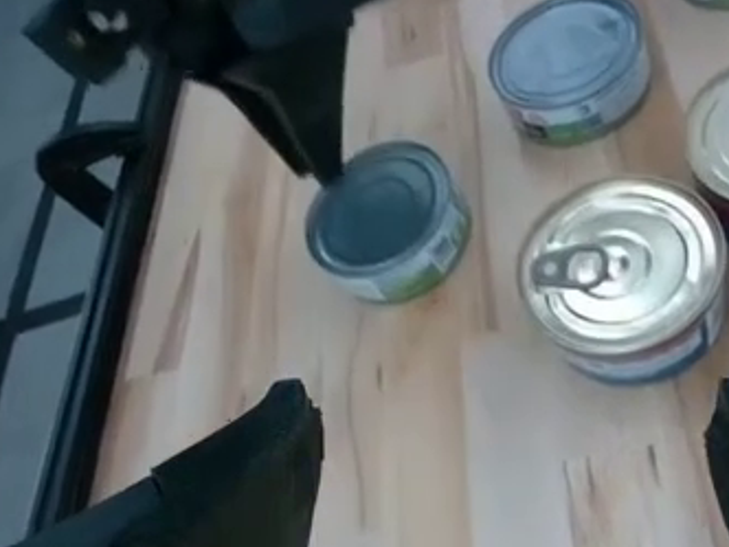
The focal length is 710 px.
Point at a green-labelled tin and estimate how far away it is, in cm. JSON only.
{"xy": [389, 214], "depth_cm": 37.2}
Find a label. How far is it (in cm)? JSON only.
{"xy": [653, 365], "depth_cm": 29.4}
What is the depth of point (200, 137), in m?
0.532
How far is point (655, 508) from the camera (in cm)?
28.3
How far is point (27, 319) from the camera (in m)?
1.970
